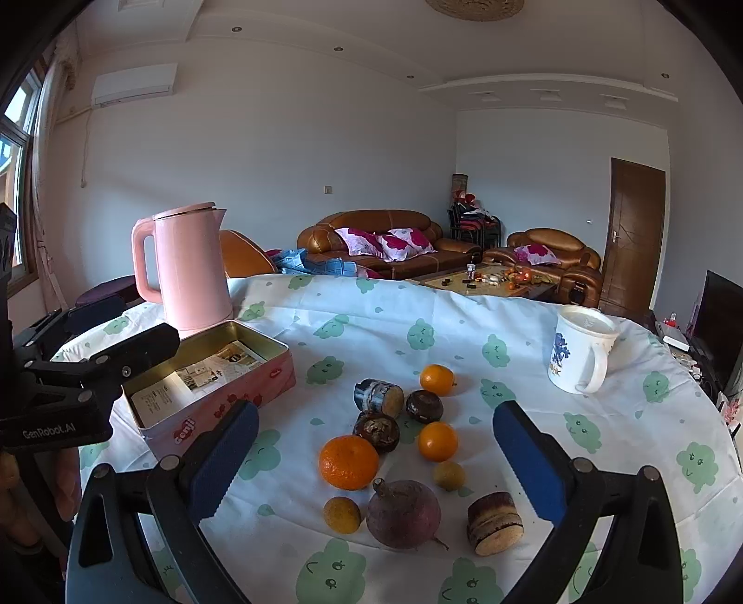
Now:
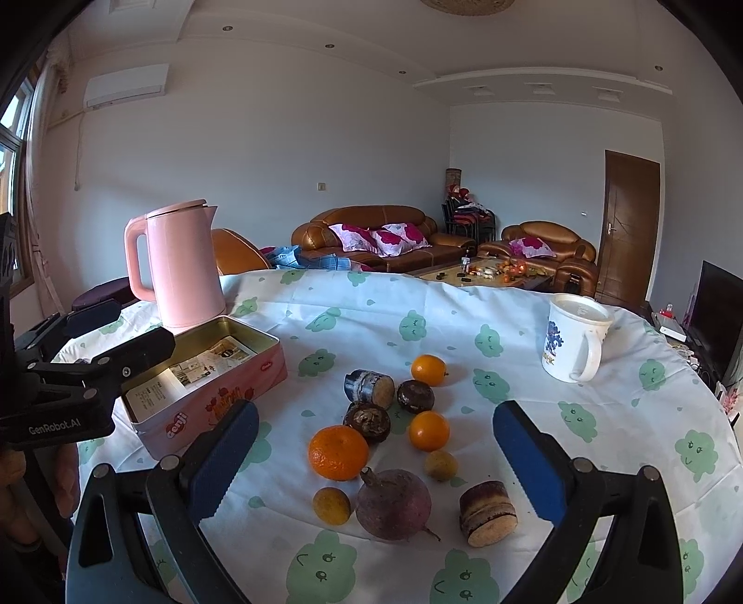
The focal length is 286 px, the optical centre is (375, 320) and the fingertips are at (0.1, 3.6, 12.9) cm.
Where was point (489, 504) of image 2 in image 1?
[497, 515]
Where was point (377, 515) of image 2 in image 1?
[387, 525]
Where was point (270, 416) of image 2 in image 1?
[278, 423]
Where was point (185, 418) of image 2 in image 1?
[193, 425]
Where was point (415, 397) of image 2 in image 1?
[424, 407]
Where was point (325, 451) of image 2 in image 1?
[336, 461]
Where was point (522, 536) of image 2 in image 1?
[527, 545]
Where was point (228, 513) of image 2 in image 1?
[236, 520]
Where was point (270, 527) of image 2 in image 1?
[278, 534]
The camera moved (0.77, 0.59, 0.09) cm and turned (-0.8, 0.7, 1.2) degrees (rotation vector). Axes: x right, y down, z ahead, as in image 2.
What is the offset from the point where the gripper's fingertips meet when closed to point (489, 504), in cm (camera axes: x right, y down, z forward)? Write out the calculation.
Same point in image 1: (497, 515)
Lens distortion: too large to triangulate
Estimated depth ≈ 14.4 cm
Right of the camera ≈ 7.3 cm
Down from the camera ≈ 11.8 cm
Offset = (right, down, depth) - fingertips = (7.3, 11.8, 14.4) - (0.1, 3.6, 12.9) = (7.2, 8.2, 1.5) cm
Between the fingers? no
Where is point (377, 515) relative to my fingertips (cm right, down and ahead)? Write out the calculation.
Same point in image 1: (387, 525)
Lens distortion: too large to triangulate
Estimated depth ≈ 14.0 cm
Right of the camera ≈ 0.1 cm
Down from the camera ≈ 11.5 cm
Offset = (right, down, depth) - fingertips = (0.1, 11.5, 14.0) - (0.1, 3.6, 12.9) = (0.0, 7.9, 1.1) cm
Between the fingers? no
